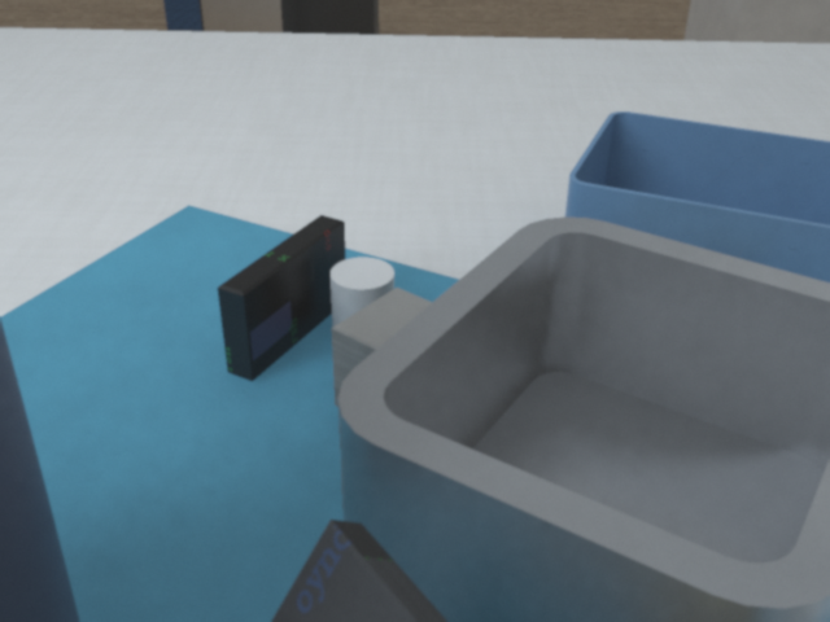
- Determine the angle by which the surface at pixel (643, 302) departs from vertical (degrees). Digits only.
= 0
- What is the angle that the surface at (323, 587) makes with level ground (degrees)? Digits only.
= 54
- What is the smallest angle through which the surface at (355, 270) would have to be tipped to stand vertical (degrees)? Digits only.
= 90
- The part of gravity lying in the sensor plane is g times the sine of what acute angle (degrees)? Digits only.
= 57
